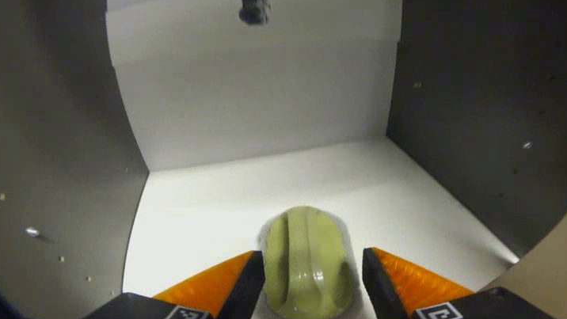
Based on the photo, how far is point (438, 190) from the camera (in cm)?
25.1

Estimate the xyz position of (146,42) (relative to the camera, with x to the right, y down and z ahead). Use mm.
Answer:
(-159, -141, 224)

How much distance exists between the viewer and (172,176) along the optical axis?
314 millimetres

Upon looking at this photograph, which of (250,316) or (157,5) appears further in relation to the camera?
(157,5)

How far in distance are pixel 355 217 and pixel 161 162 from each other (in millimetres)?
256

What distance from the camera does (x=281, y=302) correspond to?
139 mm

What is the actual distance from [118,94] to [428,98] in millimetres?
366

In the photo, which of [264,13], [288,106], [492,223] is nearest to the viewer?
[492,223]

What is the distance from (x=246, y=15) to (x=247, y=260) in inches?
10.34

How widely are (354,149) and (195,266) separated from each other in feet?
0.868

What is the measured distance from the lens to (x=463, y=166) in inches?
8.55

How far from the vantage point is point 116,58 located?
0.736 feet

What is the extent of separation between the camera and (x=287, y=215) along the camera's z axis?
7.56 inches

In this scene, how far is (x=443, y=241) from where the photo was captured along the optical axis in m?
0.190

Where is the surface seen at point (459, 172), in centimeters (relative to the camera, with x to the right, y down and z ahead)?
(18.7, 2.2, 22.5)

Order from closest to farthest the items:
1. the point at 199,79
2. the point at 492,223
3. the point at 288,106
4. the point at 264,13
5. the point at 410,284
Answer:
the point at 410,284
the point at 492,223
the point at 264,13
the point at 199,79
the point at 288,106

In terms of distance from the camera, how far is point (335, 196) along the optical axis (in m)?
0.265

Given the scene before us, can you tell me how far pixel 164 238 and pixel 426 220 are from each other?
259mm

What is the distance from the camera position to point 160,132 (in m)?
0.294

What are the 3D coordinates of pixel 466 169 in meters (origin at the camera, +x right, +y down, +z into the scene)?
(0.188, 0.018, 0.214)

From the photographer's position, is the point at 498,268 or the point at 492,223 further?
the point at 492,223

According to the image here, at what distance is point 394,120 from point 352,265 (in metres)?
0.250
